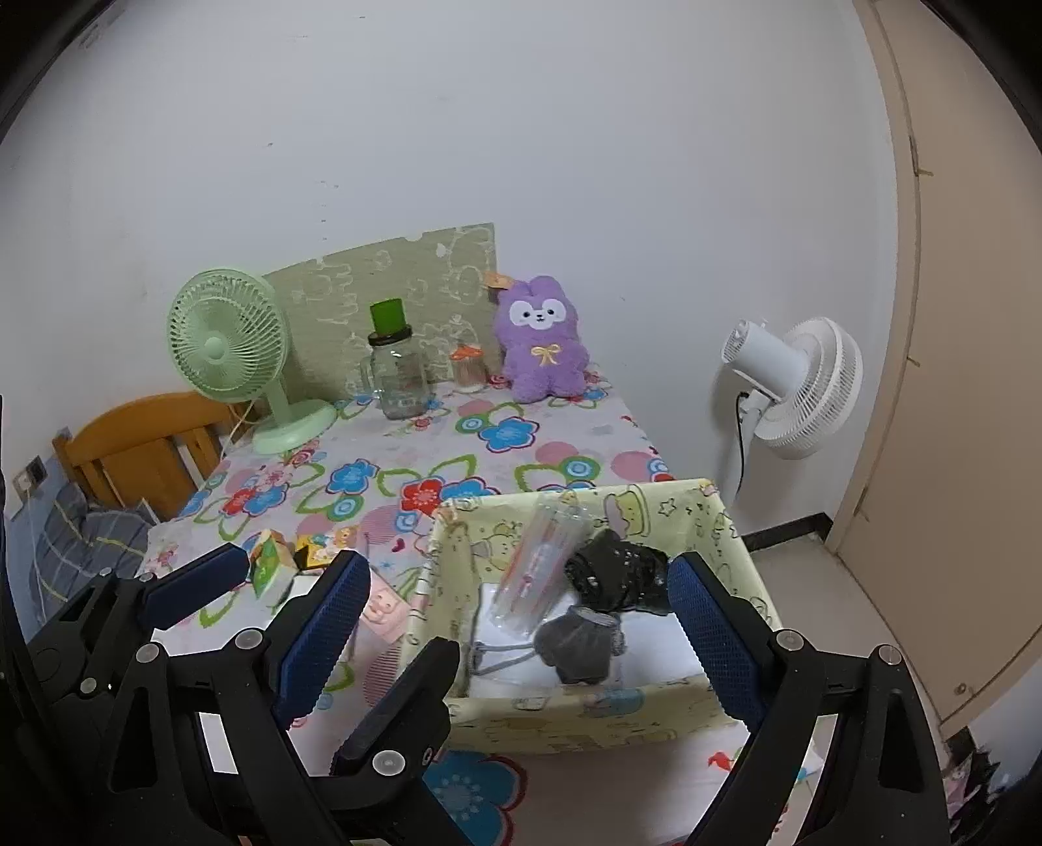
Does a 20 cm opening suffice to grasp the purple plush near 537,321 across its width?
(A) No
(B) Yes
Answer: B
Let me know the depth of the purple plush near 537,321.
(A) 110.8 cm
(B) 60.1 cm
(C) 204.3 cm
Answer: B
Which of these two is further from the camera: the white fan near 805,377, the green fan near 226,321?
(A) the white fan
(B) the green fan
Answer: A
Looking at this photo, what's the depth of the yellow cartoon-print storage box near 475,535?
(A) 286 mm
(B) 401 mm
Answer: A
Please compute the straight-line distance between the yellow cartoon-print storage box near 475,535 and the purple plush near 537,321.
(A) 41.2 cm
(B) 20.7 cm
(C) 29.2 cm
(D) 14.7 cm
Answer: A
